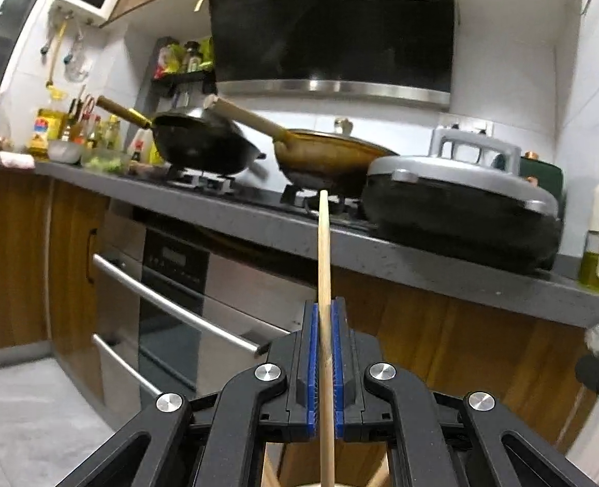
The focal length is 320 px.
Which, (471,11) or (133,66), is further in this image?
(133,66)

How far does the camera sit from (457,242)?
0.326 m

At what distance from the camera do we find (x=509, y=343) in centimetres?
31.7

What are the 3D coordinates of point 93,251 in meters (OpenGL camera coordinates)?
(-0.538, -0.026, -0.709)

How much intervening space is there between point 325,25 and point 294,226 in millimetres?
780

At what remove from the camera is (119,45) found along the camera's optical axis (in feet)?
3.827

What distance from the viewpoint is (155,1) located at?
0.950 m

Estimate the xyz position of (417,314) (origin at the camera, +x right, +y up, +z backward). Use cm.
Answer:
(14.5, -9.0, -37.2)

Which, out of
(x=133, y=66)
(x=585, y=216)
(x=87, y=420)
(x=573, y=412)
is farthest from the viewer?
(x=133, y=66)

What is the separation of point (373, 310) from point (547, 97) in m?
0.900

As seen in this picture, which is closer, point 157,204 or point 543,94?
point 157,204

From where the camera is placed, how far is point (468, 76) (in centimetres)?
80.0

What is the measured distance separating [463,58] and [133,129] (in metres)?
1.474

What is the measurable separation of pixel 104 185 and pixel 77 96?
1.001 meters

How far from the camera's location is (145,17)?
1.079 metres

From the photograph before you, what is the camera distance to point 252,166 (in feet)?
3.727

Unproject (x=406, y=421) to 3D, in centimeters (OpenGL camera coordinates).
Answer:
(2.3, -4.0, -6.0)

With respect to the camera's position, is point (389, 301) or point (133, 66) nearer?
point (389, 301)

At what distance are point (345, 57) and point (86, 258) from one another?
96.0 cm

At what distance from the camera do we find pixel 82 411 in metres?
0.795

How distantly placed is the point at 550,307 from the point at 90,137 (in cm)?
157.3

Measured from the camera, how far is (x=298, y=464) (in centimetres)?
45.5

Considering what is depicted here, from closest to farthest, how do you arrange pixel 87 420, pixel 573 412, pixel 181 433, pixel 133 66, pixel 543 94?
pixel 181 433, pixel 573 412, pixel 543 94, pixel 87 420, pixel 133 66
